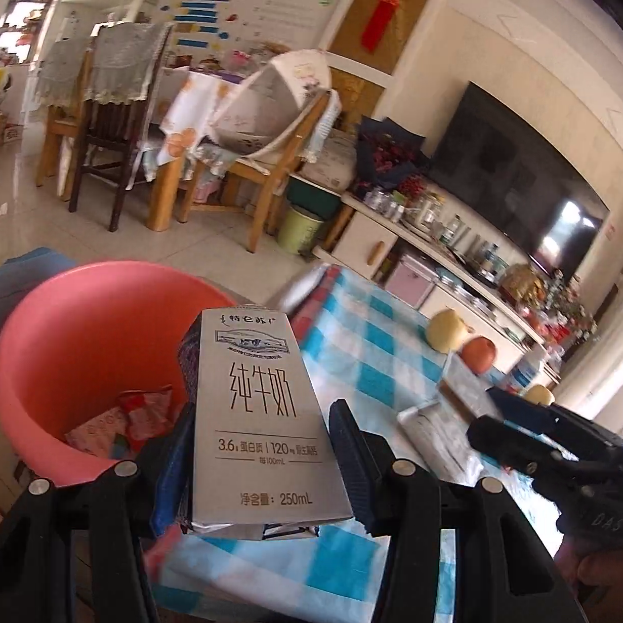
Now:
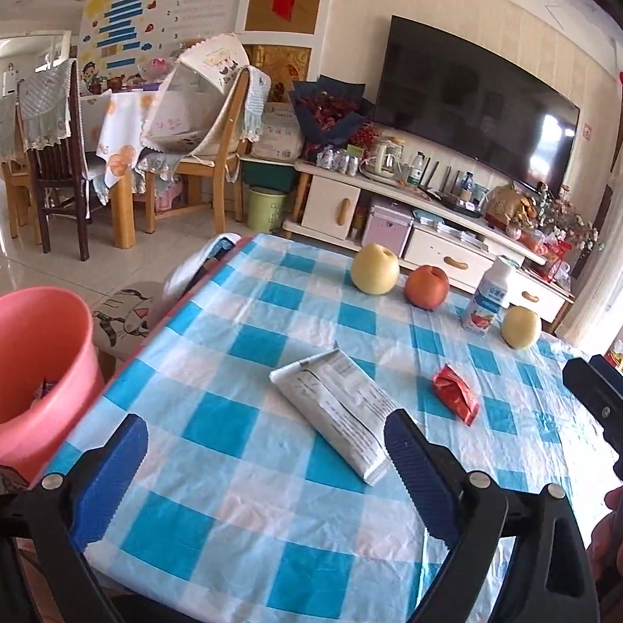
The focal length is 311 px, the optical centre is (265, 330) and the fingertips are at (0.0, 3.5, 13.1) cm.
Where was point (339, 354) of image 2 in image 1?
[441, 405]
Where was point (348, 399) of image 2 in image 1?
[450, 444]
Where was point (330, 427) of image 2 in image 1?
[441, 466]
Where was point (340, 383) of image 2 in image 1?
[444, 430]
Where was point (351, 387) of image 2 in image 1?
[451, 434]
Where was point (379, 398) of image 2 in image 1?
[466, 445]
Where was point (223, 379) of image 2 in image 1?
[360, 412]
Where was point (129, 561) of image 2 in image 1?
[315, 596]
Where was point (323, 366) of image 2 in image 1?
[433, 414]
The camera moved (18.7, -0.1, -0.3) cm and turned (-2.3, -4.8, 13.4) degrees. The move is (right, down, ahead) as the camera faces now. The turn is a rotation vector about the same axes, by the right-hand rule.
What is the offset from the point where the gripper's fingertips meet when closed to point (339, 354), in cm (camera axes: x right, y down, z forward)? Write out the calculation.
Match in image 1: (441, 405)
Lens distortion: too large to triangulate
Depth: about 32.8 cm
Right of the camera: about 8.0 cm
Down from the camera: about 2.6 cm
Offset = (right, down, depth) - fingertips = (8.0, 2.6, 32.8) - (0.0, 3.5, 13.1) = (8.0, -0.9, 19.7) cm
Between the fingers? no
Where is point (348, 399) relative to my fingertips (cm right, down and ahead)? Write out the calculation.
Match in image 1: (450, 444)
Lens distortion: too large to triangulate
Depth: about 28.9 cm
Right of the camera: about 8.1 cm
Down from the camera: about 6.8 cm
Offset = (right, down, depth) - fingertips = (8.1, 6.8, 28.9) - (0.0, 3.5, 13.1) = (8.1, 3.3, 15.8) cm
Between the fingers? no
